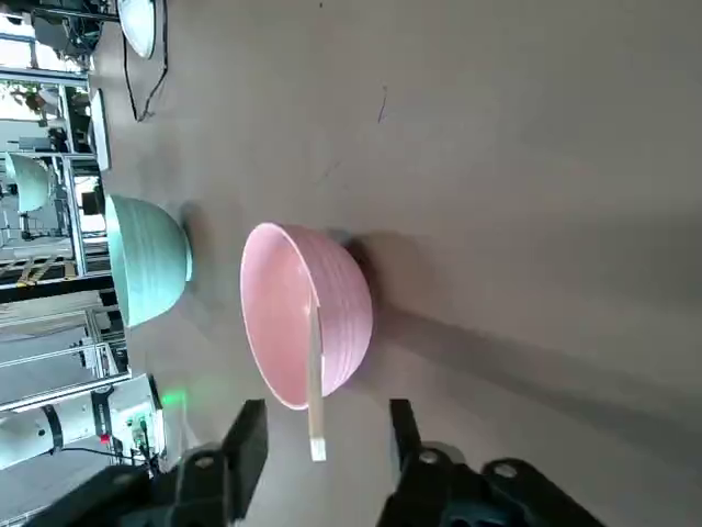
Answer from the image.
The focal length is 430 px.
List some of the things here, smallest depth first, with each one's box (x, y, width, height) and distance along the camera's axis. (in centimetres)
1. pink bowl: [240, 223, 133, 187], 31.6 cm
2. mint green bowl: [105, 194, 88, 133], 57.2 cm

